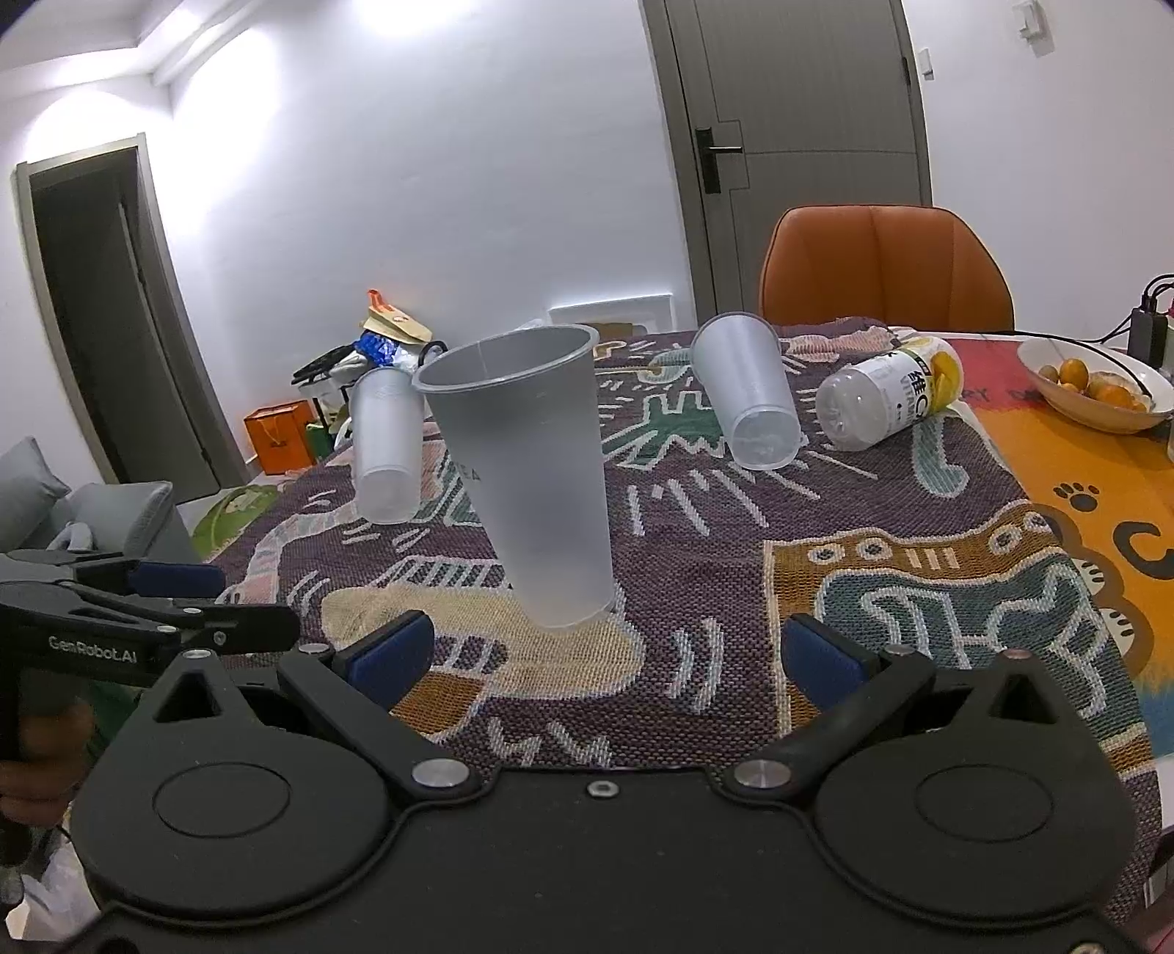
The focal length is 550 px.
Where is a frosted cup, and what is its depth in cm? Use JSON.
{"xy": [515, 405], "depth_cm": 21.0}
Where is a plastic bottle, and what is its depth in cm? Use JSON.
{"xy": [874, 398], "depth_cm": 35.7}
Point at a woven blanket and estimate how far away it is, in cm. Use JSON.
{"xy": [915, 541], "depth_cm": 29.1}
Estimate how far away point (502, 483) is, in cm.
23.3
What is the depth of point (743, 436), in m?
0.372
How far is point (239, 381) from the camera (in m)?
2.343
